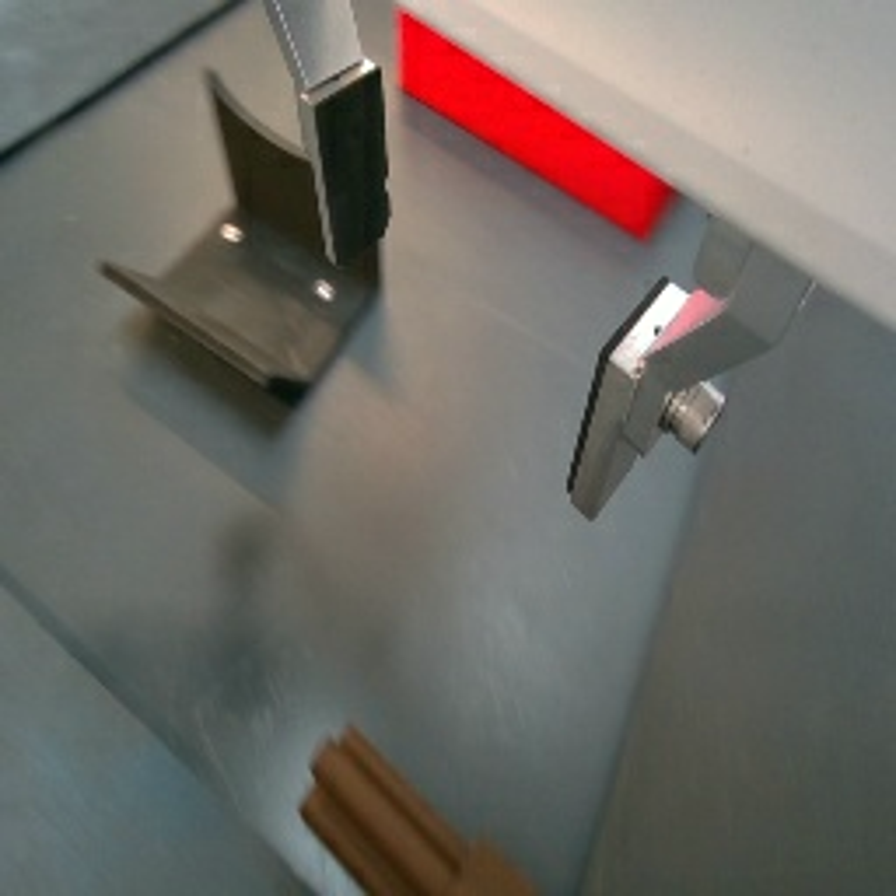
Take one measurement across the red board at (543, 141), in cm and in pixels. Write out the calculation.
Physical span ≈ 22.5 cm
Edges: (401, 48), (656, 215)
Span in pixels = √((656 - 401)² + (215 - 48)²) = 305 px
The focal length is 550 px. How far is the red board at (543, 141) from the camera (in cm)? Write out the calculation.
Depth = focal length × physical span / span in pixels = 550 × 22.5 / 305 = 40.6 cm
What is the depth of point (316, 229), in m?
0.343
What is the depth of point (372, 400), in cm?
31.3
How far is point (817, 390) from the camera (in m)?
0.270
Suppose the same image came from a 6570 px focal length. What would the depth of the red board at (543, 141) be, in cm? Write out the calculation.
Depth = focal length × physical span / span in pixels = 6570 × 22.5 / 305 = 484.7 cm
